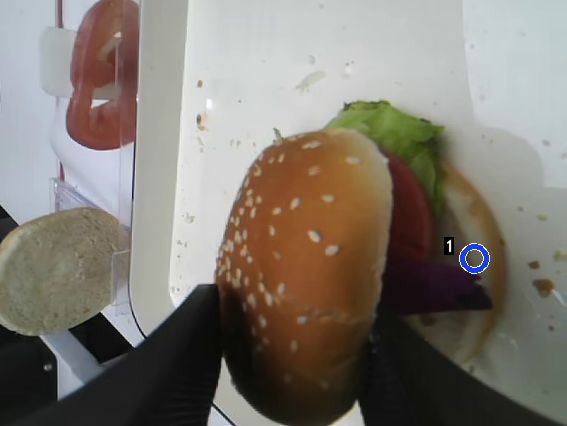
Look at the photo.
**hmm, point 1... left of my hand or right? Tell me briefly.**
Hmm, right.

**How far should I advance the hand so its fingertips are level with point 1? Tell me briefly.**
0.8 in.

